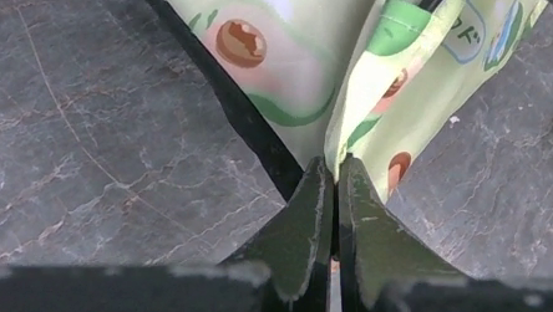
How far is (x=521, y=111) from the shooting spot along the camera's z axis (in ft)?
1.270

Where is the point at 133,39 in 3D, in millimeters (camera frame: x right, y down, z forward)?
(-81, -68, 318)

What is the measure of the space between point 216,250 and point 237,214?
22mm

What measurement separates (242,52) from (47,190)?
0.555ft

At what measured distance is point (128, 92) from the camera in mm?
308

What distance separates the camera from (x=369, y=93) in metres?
0.131

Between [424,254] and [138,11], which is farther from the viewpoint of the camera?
[138,11]

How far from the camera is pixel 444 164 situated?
13.94 inches

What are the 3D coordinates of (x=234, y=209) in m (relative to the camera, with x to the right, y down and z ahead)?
(-0.022, 0.029, 0.306)

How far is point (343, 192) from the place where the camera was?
0.116 m

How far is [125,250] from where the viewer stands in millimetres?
285

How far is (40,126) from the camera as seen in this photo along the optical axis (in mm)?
290

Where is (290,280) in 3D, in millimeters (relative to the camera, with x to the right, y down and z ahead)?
(2, 16, 73)

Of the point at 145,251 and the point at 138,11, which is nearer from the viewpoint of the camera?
the point at 145,251

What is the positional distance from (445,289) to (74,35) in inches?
12.23

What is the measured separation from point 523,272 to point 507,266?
1.3cm

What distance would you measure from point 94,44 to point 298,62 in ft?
0.643

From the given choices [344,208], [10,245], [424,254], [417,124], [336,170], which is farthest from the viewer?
[10,245]

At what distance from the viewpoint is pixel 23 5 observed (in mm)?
306

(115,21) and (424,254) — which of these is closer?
(424,254)

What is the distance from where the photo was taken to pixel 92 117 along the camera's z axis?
0.981 feet

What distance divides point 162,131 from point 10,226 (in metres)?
0.085

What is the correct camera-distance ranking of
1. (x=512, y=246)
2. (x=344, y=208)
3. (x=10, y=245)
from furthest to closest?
(x=512, y=246), (x=10, y=245), (x=344, y=208)
